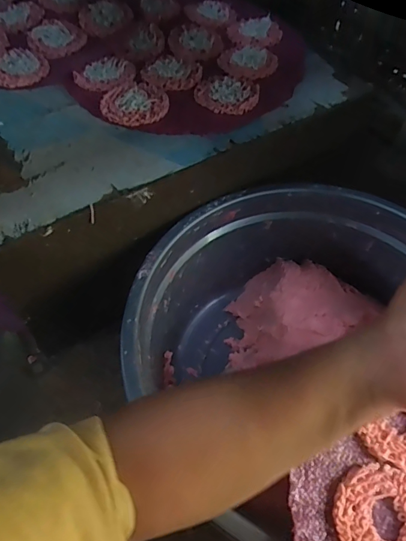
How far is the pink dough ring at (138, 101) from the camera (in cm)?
53.3
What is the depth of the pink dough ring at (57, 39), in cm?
60.3
